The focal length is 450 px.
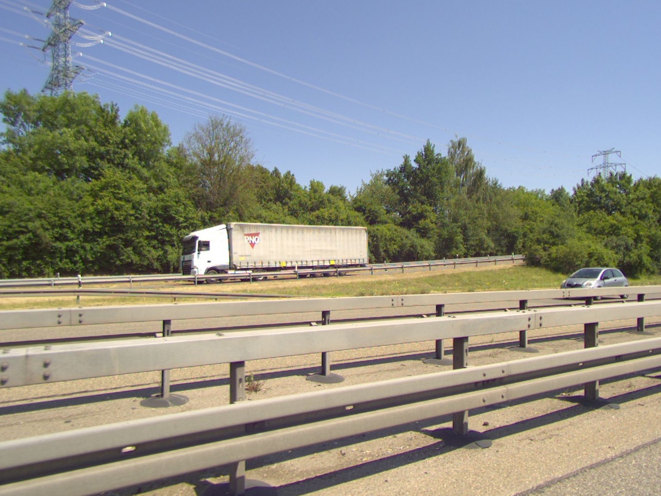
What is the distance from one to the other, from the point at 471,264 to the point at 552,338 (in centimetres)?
4021

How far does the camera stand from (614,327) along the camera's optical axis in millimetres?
10129

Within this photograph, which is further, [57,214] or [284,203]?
[284,203]

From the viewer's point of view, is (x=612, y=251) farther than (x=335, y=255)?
Yes

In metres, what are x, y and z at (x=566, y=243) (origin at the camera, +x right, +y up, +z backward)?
(23.92, 0.41, -46.33)

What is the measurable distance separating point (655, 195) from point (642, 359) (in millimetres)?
69902

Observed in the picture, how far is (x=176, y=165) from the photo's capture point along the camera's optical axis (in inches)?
1671

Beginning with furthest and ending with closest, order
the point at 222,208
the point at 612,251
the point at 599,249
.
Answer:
1. the point at 612,251
2. the point at 599,249
3. the point at 222,208

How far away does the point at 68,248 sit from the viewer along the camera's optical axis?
110 ft

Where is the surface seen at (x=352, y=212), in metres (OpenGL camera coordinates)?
(2.58, 3.91, -52.59)

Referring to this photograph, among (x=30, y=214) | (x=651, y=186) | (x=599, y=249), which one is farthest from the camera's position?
(x=651, y=186)

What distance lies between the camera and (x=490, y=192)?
228 ft

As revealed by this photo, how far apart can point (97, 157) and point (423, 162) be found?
4135 cm

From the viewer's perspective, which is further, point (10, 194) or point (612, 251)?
point (612, 251)

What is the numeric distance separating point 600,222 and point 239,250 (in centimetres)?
4359

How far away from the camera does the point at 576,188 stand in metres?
62.4

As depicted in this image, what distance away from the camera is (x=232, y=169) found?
141 feet

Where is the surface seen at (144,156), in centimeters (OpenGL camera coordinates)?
(-1690, 800, -4069)

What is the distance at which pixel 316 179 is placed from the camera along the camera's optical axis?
52013 mm

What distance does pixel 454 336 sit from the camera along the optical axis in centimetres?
374

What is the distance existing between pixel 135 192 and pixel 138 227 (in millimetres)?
2741

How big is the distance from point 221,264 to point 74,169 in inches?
620

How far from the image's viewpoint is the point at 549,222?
50540 millimetres
